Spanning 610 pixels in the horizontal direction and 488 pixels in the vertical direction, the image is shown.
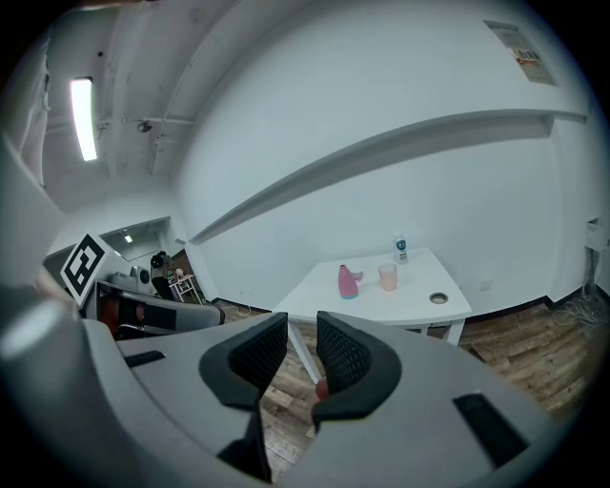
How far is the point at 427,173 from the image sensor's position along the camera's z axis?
2.196 feet

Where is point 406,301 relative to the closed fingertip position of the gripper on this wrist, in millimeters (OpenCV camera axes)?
(395, 166, 343)

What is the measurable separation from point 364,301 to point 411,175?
80.4 cm

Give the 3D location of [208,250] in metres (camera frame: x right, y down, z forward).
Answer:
(-1.813, 0.136, 2.492)

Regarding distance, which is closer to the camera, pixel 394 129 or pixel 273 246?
pixel 394 129

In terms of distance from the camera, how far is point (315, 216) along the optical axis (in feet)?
3.809

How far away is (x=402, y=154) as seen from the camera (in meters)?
0.713

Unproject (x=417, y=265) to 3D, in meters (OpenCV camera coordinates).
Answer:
(0.602, 0.117, 0.632)

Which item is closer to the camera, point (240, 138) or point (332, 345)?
point (332, 345)

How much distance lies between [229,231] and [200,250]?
1.497 m

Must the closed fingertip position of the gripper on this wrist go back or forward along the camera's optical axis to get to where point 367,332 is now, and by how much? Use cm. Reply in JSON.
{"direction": "back", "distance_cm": 3.3}

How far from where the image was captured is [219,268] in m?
2.421

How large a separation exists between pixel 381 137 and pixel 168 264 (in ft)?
13.785

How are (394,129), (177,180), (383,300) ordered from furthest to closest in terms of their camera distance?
(177,180), (394,129), (383,300)

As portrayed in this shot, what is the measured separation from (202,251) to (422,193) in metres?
3.499

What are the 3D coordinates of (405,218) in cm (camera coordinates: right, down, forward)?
(67.3, -16.0, 81.9)

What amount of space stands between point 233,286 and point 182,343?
8.712 ft

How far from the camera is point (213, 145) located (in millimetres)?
1373

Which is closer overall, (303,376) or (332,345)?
(332,345)

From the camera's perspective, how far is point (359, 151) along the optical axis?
33.06 inches

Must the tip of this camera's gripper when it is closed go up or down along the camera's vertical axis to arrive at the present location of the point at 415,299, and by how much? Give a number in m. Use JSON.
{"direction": "down", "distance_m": 0.158}

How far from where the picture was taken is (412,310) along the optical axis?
40.1 centimetres

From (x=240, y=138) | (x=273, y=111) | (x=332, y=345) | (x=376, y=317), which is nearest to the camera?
(x=332, y=345)

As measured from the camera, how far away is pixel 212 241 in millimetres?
2301

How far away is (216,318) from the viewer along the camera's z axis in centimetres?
11.9

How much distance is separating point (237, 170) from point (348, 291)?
4.641ft

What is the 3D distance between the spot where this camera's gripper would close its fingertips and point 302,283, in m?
0.834
